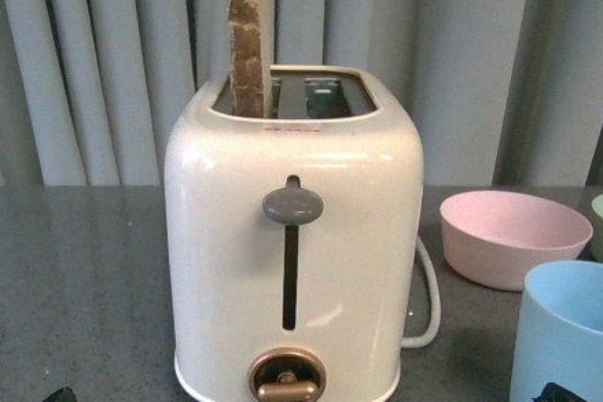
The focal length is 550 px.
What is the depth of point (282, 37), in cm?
54.1
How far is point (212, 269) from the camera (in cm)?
25.8
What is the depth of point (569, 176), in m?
0.635
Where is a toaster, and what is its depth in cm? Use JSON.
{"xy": [294, 205], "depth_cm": 21.6}
